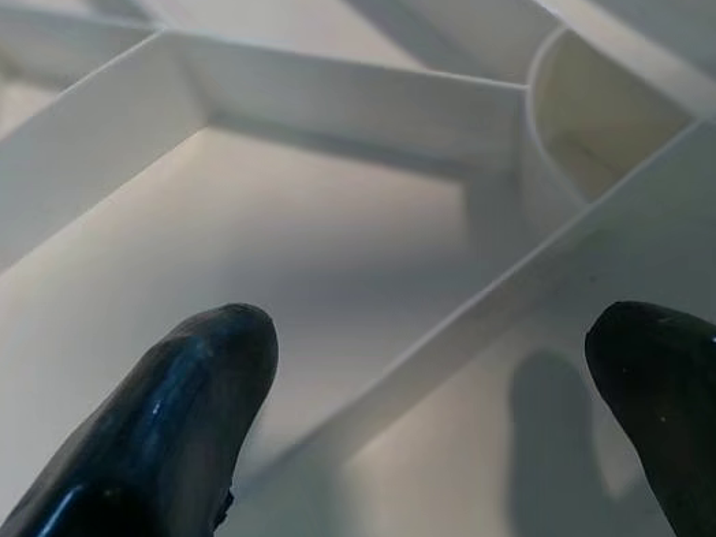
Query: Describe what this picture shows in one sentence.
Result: Two dark, shiny gripper fingers are held apart above a white tray with empty compartments, one of which has a curved wall.
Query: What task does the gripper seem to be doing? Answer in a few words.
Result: Unclear; gripper open over empty compartments
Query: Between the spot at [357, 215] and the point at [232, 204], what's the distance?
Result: 37 millimetres
